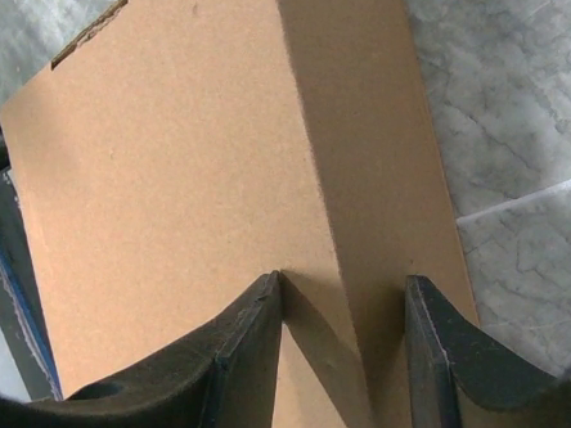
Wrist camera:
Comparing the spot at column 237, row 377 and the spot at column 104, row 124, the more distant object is the spot at column 104, row 124.
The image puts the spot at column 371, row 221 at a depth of 14 centimeters.
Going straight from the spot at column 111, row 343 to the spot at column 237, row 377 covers 14 centimeters.
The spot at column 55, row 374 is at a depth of 43 centimeters.
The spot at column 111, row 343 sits 22 centimeters from the camera.
